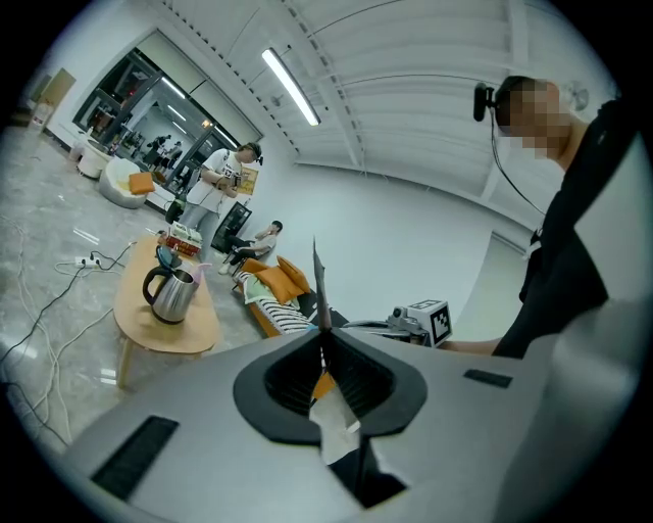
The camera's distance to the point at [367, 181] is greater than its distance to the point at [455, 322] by 1.17 meters.
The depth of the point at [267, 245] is 2.72 meters.
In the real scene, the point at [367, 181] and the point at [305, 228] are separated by 1.34 meters, point to point.
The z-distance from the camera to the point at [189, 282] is 0.53 meters.
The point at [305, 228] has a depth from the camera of 2.61 meters.
